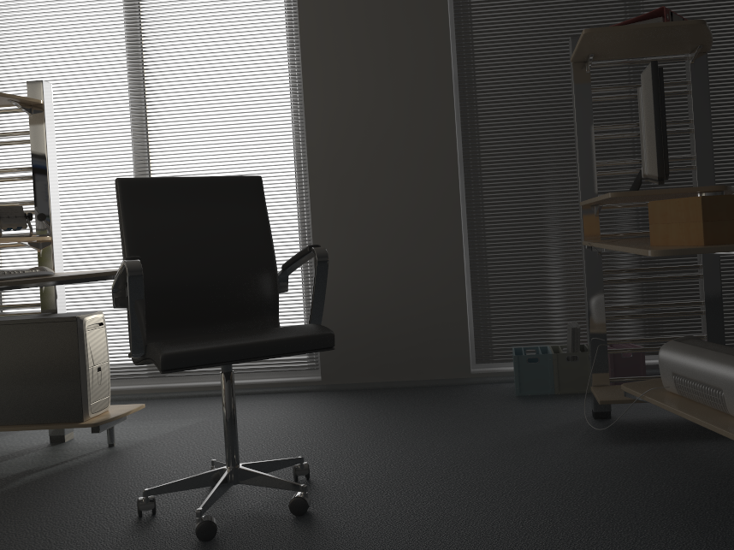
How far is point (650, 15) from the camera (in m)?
2.829
